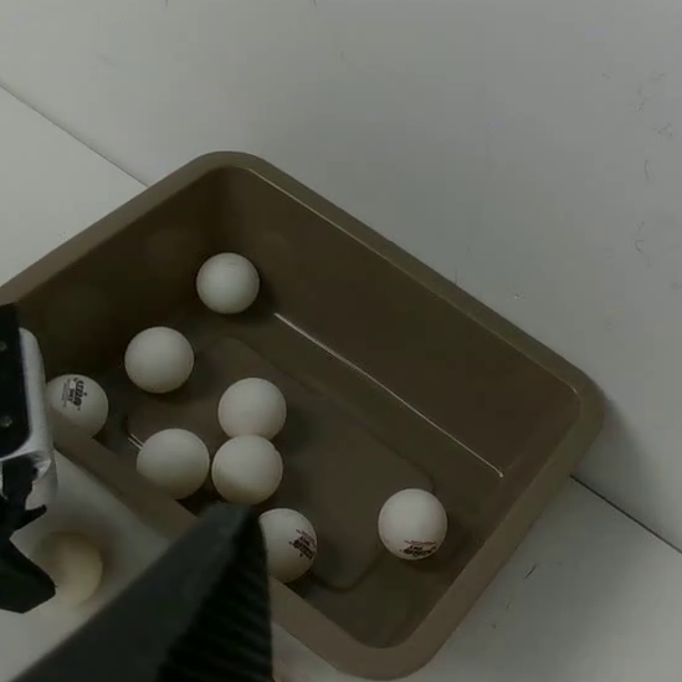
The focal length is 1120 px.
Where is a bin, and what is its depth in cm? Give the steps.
Location: (575, 406)
Opposite edges: (79, 233), (508, 558)
Span in the image = sqrt((508 - 79)^2 + (558 - 233)^2) = 538 px
Physical span ≈ 31.2 cm
Distance = focal length * physical span / span in the image = 1120 * 31.2 / 538 = 65.0 cm
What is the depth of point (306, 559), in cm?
62.2
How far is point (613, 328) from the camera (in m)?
0.636
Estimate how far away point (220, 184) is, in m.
0.725
